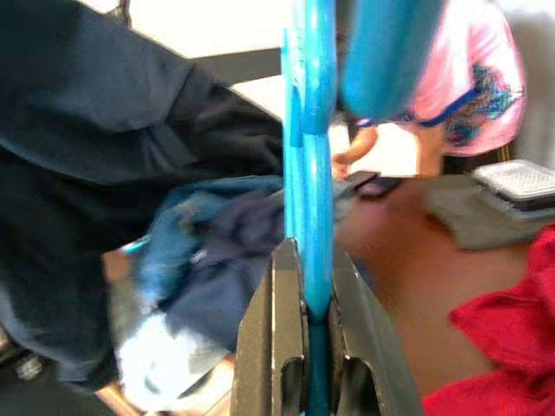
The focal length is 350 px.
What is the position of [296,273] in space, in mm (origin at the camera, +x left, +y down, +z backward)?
(-5, 17, -82)

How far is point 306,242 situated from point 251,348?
0.024 metres

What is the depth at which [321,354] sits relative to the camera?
0.241 feet

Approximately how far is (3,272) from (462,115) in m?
1.106

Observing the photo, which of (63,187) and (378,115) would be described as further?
(63,187)

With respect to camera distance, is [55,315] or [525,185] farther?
[525,185]

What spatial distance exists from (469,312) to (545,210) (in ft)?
0.843

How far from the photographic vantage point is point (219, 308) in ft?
1.067

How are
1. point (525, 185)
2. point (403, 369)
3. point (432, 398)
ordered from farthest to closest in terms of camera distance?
1. point (525, 185)
2. point (432, 398)
3. point (403, 369)

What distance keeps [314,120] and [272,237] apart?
0.879ft

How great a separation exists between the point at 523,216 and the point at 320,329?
1.899ft

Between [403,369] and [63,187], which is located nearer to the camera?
[403,369]

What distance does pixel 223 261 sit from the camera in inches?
13.27

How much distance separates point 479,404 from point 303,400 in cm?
29.9

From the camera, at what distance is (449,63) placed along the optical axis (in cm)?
89.2

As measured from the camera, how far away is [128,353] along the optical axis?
0.339 metres

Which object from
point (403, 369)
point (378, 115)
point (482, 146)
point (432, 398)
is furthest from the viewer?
point (482, 146)

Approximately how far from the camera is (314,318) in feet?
0.244

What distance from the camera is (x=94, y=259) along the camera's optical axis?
13.46 inches

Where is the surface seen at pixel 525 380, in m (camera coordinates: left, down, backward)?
(-0.213, 0.152, -0.294)

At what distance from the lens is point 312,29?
0.071 metres

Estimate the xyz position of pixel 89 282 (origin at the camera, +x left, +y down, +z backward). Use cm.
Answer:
(18.1, 7.8, -33.8)

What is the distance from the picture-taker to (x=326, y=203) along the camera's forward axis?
0.073 meters
